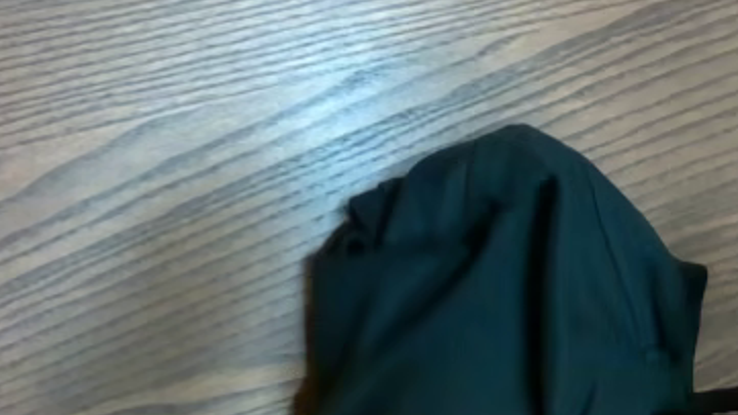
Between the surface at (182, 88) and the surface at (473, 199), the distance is 5.6 inches.
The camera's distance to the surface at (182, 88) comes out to 12.3 inches.
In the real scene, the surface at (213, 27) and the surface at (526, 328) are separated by 7.7 inches, point to point.
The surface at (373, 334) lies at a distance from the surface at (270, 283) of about 2.5 inches.
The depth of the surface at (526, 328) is 10.6 inches.
